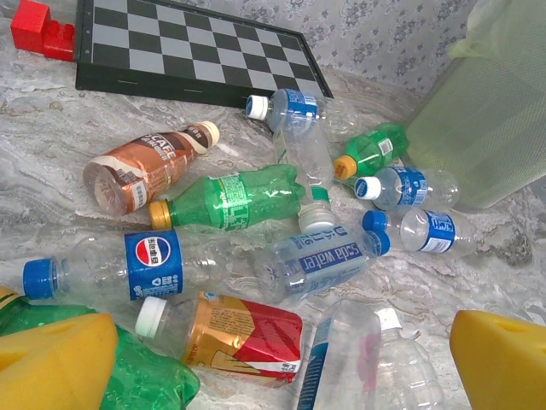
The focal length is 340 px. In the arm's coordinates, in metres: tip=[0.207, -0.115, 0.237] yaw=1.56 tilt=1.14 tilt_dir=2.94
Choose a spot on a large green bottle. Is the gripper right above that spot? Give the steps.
Large green bottle: pixel (147, 379)
Spot straight below the gripper: (183, 404)
Offset right in the image: about -0.026 m
Offset up in the image: about 0.012 m
Image right, in the arm's axes = (cos(yaw), sin(yaw)) = (cos(1.56), sin(1.56)) = (0.011, 1.000)
Image up, in the arm's axes = (-sin(yaw), cos(yaw)) = (-1.000, 0.011)
Move = offset right * image right + offset up * image up = -0.026 * (0.011, 1.000) + 0.012 * (-1.000, 0.011) = (-0.012, -0.026) m
Target = tip + move = (0.207, -0.115) + (-0.012, -0.026) = (0.195, -0.141) m
Distance to move = sqrt((-0.012)^2 + (-0.026)^2) = 0.029 m
Lined up (within 0.02 m)? 0.029 >= 0.02, so no
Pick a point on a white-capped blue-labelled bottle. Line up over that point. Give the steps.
White-capped blue-labelled bottle: pixel (431, 190)
Spot straight below the gripper: (183, 404)
Offset right in the image: about 0.291 m
Offset up in the image: about 0.272 m
Image right, in the arm's axes = (cos(yaw), sin(yaw)) = (cos(1.56), sin(1.56)) = (0.011, 1.000)
Image up, in the arm's axes = (-sin(yaw), cos(yaw)) = (-1.000, 0.011)
Move = offset right * image right + offset up * image up = 0.291 * (0.011, 1.000) + 0.272 * (-1.000, 0.011) = (-0.269, 0.294) m
Target = tip + move = (0.207, -0.115) + (-0.269, 0.294) = (-0.062, 0.179) m
Distance to move = sqrt((-0.269)^2 + 0.294^2) = 0.398 m
Lined up already (within 0.02 m)? 0.398 >= 0.02, so no
